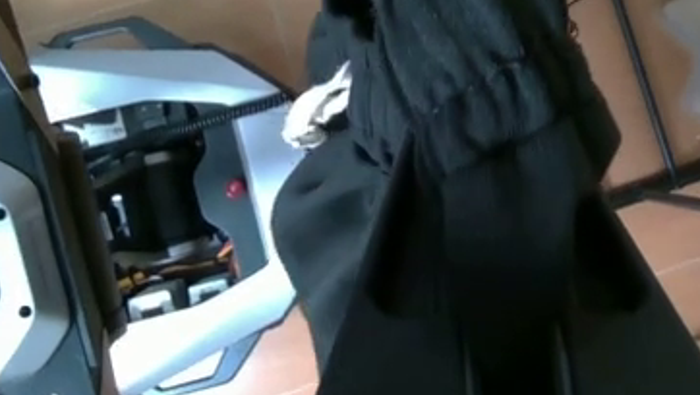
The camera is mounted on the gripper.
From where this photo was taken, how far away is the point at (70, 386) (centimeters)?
About 45.9 centimeters from the camera.

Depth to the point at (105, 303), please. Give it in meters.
It's roughly 0.555 meters from the lens.

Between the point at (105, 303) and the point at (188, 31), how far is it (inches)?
It's about 32.4 inches.

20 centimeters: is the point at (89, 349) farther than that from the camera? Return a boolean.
true

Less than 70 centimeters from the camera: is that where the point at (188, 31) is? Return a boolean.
false

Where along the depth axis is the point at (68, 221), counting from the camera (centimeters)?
Close to 48.4 centimeters.

